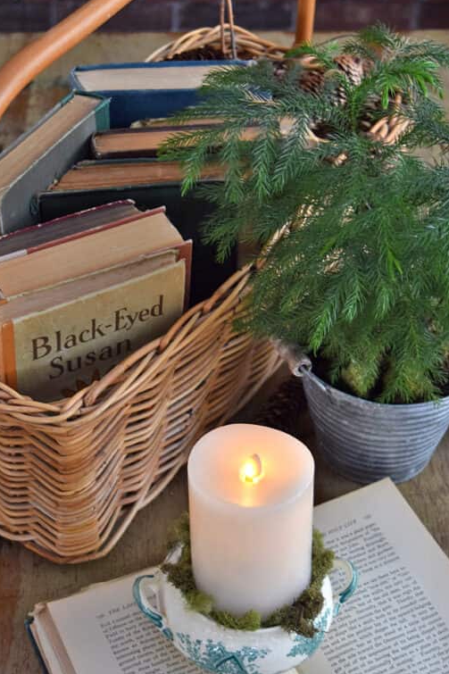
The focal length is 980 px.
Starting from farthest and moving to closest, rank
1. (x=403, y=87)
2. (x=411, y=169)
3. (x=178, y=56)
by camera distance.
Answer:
1. (x=178, y=56)
2. (x=403, y=87)
3. (x=411, y=169)

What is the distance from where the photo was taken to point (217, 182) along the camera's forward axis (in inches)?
35.4

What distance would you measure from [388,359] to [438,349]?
0.07 metres

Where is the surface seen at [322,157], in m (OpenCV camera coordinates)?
(0.08, -0.15, 0.82)

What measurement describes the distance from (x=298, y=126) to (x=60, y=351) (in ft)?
0.89

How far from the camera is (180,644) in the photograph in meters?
0.73

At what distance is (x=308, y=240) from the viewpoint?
0.75 m

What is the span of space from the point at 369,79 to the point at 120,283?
0.93ft

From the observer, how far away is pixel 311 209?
0.79 m

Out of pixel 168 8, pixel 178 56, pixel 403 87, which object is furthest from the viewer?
pixel 168 8

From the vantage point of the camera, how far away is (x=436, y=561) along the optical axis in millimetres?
852

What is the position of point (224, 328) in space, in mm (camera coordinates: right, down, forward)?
(0, -8, 873)

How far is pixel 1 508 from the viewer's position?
2.80 ft

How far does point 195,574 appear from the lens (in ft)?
2.41

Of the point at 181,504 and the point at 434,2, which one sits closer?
the point at 181,504

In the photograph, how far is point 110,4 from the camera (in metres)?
0.79

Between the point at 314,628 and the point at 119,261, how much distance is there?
325 millimetres

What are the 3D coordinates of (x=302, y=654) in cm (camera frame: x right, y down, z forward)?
(6, 23, 73)

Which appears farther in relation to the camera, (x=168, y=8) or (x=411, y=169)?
(x=168, y=8)

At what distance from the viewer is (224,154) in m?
0.82

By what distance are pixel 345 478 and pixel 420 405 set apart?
15 cm

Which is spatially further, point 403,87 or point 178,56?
point 178,56

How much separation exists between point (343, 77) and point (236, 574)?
0.44 m
